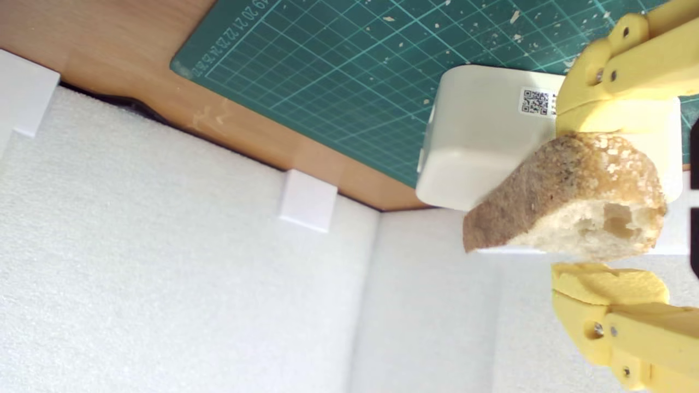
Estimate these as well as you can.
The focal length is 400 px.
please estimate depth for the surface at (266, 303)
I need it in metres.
I'd say 0.51 metres.
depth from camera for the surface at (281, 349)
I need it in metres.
Estimated at 0.52 metres.
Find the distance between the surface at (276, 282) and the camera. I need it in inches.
Roughly 20 inches from the viewpoint.
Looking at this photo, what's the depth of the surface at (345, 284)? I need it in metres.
0.58 metres from the camera.
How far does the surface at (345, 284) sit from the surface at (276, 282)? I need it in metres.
Close to 0.11 metres.
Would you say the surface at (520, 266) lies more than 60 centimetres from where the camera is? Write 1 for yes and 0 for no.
0
